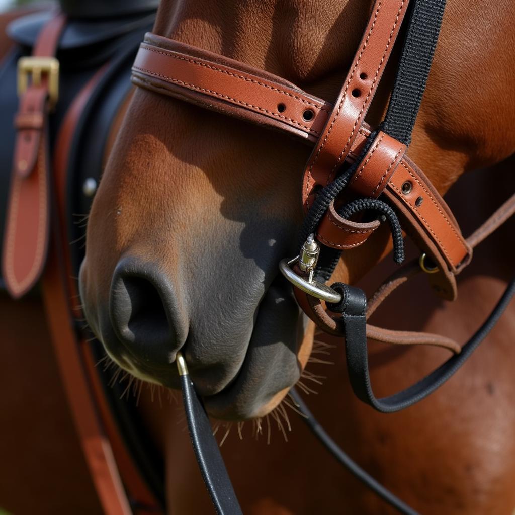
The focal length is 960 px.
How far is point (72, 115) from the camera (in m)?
0.99
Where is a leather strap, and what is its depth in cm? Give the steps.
Location: (228, 87)
Opposite edges: (137, 55), (325, 121)
Size in pixels = sqrt((325 - 137)^2 + (121 - 55)^2) = 199 px
True size: about 12.6 cm
Distance = focal length * true size / size in pixels = 960 * 12.6 / 199 = 60.8 cm
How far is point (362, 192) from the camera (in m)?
0.62
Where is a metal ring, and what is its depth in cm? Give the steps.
Location: (307, 284)
Opposite edges: (279, 264), (338, 302)
Size in pixels = sqrt((338 - 279)^2 + (302 - 264)^2) = 70 px
True size: about 4.4 cm
Distance = focal length * true size / size in pixels = 960 * 4.4 / 70 = 60.3 cm
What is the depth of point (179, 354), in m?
0.63
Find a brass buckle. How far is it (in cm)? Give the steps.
Location: (37, 73)
Opposite edges: (18, 60), (58, 88)
Size in pixels = sqrt((58 - 18)^2 + (88 - 60)^2) = 49 px
True size: about 5.1 cm
Distance = focal length * true size / size in pixels = 960 * 5.1 / 49 = 99.9 cm
